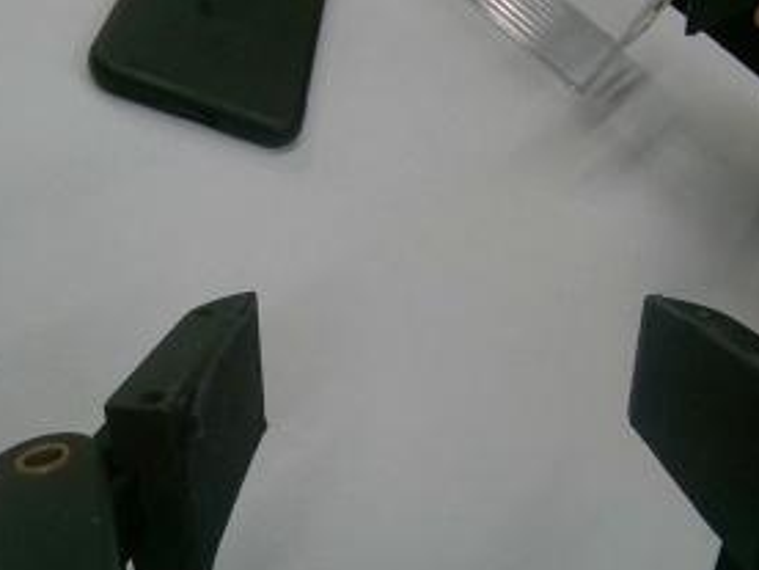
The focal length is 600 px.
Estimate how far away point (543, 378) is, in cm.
22.7
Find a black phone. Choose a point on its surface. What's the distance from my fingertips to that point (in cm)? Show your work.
Where the fingertips would meet: pixel (441, 338), depth ≈ 11.2 cm
Black phone: pixel (207, 59), depth ≈ 22.6 cm
Forward = object depth - fingertip depth = 22.6 - 11.2 = 11.4 cm
Right of the fingertips ≈ -7.9 cm
Down from the fingertips ≈ -10.4 cm
Total distance = √(forward² + right² + down²) = √(11.4² + (-7.9)² + (-10.4)²) = 17.3 cm
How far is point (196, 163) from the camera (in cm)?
21.1
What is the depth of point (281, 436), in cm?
17.4
